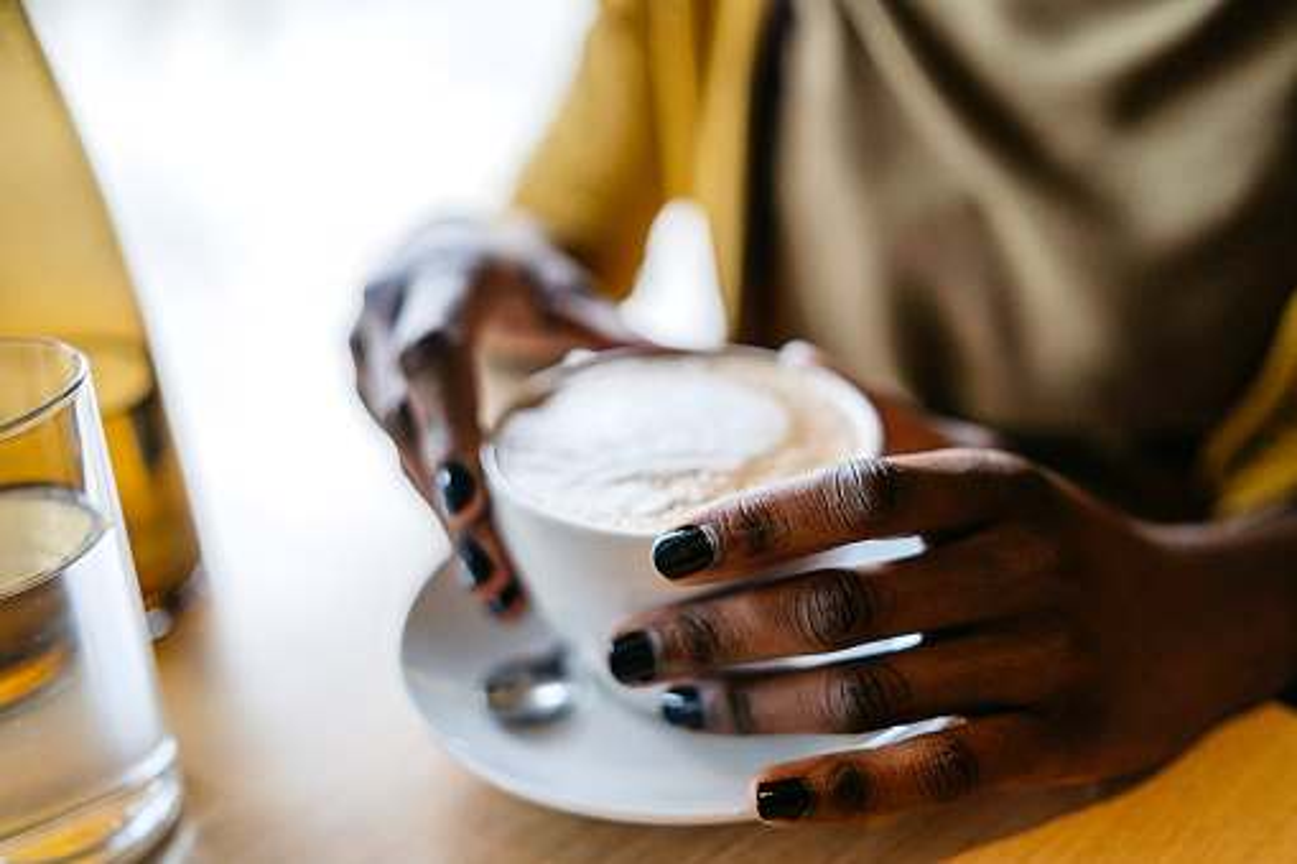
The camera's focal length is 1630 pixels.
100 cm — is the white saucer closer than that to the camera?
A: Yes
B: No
A
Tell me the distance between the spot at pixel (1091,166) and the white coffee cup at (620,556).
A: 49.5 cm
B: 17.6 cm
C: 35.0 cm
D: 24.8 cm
D
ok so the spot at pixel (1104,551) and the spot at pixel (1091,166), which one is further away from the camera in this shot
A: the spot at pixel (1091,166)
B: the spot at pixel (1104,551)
A
